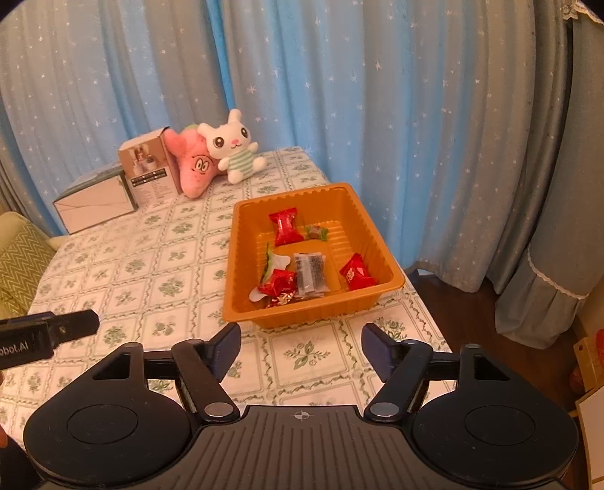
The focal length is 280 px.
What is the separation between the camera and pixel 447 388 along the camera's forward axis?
25.8cm

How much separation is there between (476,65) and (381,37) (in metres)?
0.37

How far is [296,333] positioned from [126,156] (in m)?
0.65

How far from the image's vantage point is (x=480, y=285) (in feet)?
3.99

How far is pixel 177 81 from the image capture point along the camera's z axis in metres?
0.74

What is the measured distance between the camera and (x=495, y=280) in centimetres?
118.8

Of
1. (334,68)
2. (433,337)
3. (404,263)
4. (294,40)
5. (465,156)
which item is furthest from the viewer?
(404,263)

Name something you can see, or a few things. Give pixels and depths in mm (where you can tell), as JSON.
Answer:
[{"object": "orange plastic tray", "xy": [381, 252], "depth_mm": 361}, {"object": "green-white wrapper", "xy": [272, 264], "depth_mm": 421}, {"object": "green cushion", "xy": [19, 264]}, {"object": "clear dark packet", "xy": [310, 271]}]

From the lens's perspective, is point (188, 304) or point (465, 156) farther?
point (465, 156)

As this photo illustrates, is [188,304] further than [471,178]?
No

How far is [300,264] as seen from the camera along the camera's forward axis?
0.42 m

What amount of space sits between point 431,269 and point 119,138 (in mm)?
1548

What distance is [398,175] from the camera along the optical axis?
95.1 centimetres

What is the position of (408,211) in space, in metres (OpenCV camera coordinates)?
(0.446, -0.204, 1.099)

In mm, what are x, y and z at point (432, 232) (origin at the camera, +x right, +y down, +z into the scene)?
(604, -130, 1196)

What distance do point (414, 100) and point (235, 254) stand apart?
2.658 feet

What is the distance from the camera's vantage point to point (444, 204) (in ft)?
3.58

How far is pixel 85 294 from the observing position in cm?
47.2
